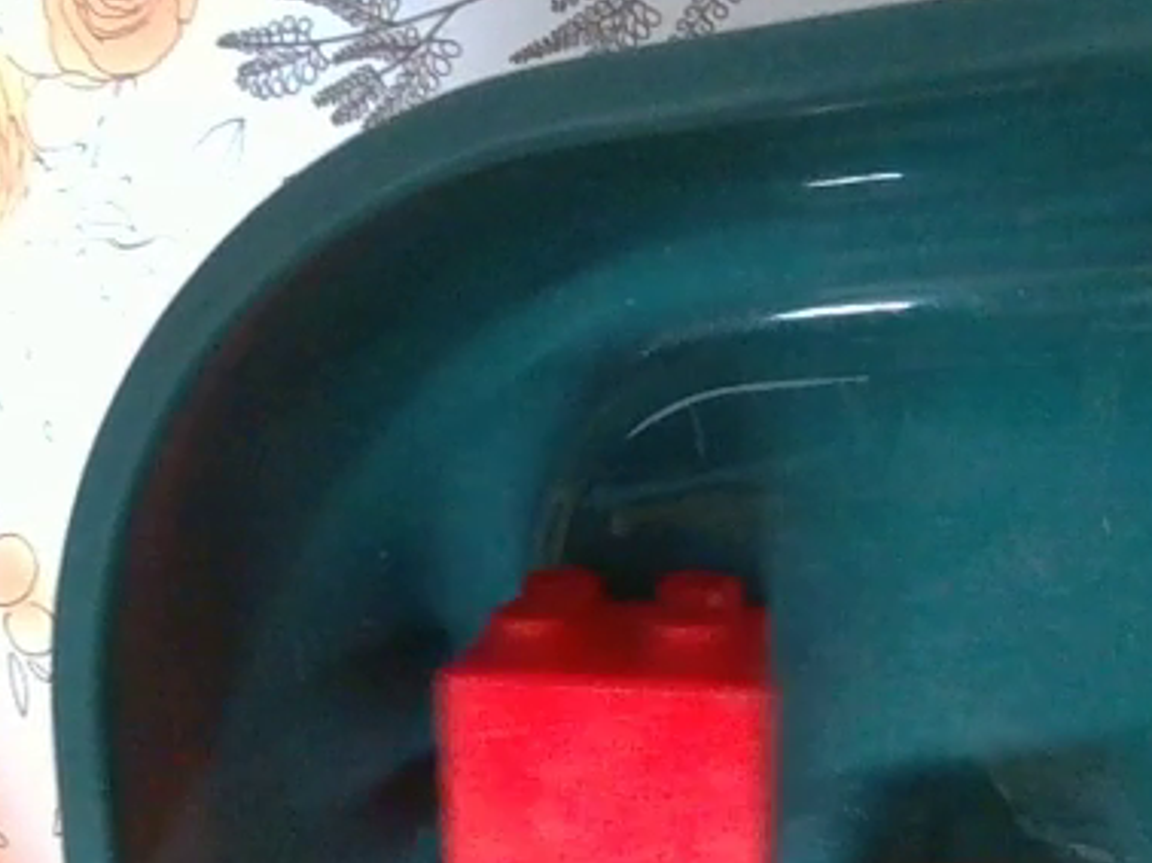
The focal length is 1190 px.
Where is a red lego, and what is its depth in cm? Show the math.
Pixel: (608, 724)
Opposite edges: (443, 812), (772, 812)
Size in the image = 772 − 443 = 329 px
Physical size ≈ 3.2 cm
Depth = focal length × physical size ÷ size in the image = 1190 × 3.2 ÷ 329 = 11.6 cm
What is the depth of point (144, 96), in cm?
16.5
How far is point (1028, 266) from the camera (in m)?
0.122
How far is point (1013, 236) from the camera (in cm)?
12.1
